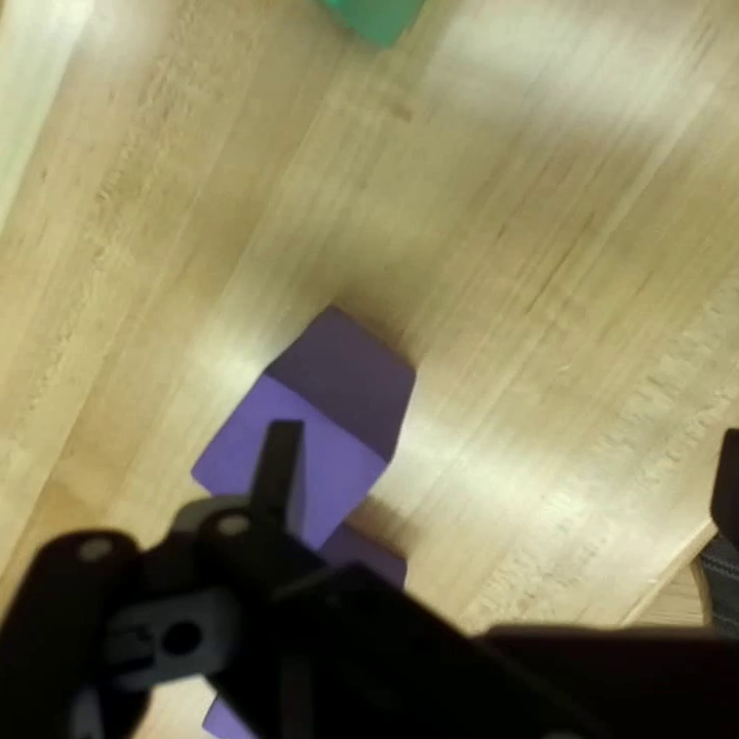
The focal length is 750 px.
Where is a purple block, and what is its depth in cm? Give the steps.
Location: (336, 383)
Edges: (253, 385), (376, 480)
Span in the image = √((376 − 253)² + (480 − 385)²) = 155 px
True span ≈ 3.7 cm
Depth = focal length × true span ÷ span in the image = 750 × 3.7 ÷ 155 = 17.9 cm
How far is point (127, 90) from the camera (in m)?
0.244
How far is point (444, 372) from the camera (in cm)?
25.1
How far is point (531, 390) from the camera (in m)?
0.248
